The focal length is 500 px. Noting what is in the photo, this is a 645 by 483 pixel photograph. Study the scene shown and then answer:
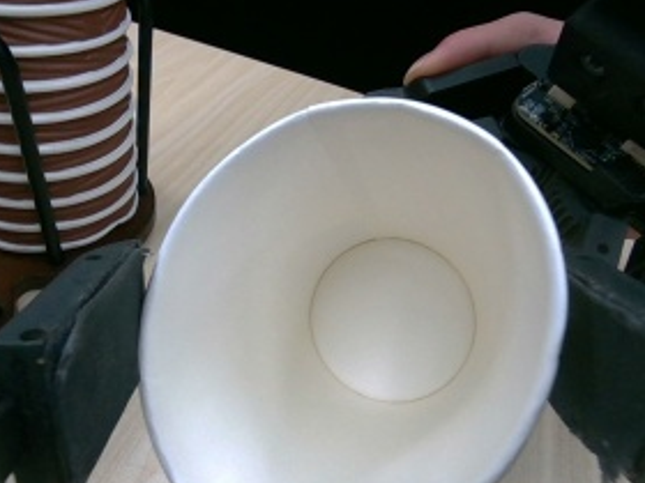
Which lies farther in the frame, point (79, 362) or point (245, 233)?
point (245, 233)

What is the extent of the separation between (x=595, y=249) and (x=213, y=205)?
110mm

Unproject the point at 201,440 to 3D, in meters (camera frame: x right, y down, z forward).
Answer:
(-0.021, 0.034, 0.084)

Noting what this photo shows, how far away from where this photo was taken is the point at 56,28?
17.1cm

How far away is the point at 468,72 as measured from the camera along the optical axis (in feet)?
0.539

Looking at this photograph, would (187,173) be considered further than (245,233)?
Yes

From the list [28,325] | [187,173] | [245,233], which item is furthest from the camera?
[187,173]

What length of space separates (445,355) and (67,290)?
7.3 centimetres

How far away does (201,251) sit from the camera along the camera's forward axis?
0.091 meters

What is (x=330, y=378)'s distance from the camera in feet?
0.377

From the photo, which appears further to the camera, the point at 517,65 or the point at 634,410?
the point at 517,65

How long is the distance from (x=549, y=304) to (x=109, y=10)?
18.9cm

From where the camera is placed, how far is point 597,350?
73 mm

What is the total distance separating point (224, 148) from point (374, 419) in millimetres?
278

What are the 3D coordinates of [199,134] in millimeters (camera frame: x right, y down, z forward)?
(-90, -78, 356)

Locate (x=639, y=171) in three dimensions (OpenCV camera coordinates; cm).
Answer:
(8.8, -2.0, 14.4)

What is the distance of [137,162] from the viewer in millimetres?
256

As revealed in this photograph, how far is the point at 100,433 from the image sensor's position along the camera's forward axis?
76mm

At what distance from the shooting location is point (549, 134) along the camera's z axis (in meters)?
0.151

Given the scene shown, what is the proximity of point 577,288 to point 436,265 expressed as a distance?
36mm

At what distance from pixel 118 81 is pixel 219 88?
213 mm

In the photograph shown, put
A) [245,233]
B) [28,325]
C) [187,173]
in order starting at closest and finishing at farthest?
[28,325], [245,233], [187,173]

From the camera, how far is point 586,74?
0.133 meters
